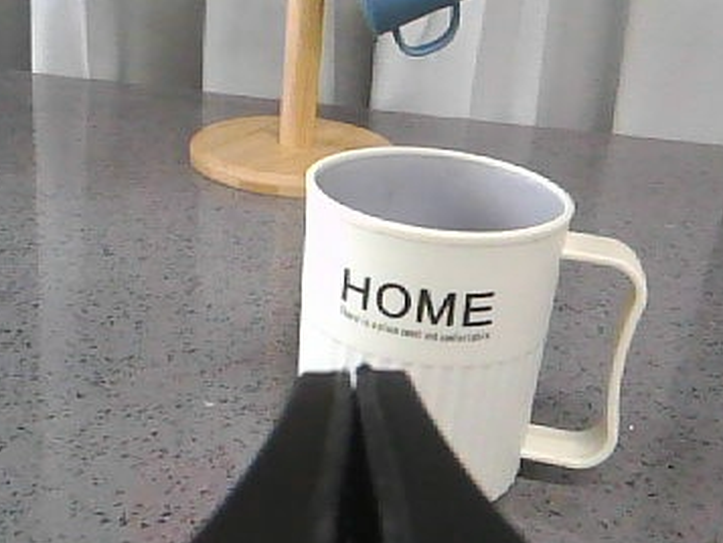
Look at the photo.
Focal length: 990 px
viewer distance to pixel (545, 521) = 13 in
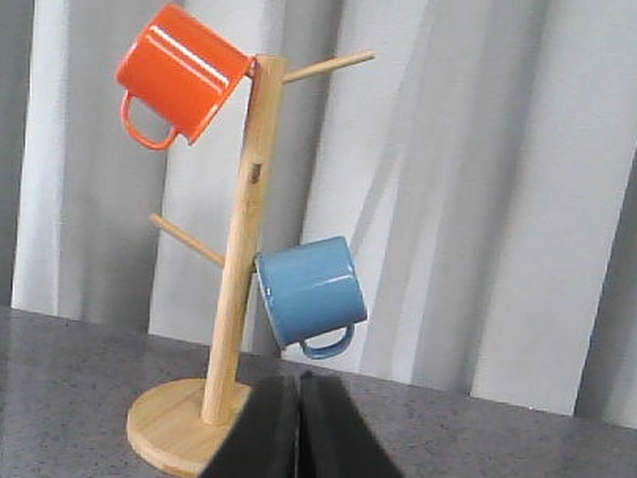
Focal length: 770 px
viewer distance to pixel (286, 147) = 28 in
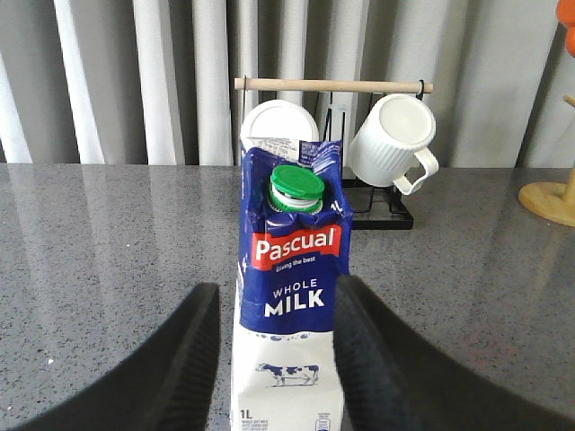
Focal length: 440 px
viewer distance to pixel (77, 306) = 16 in
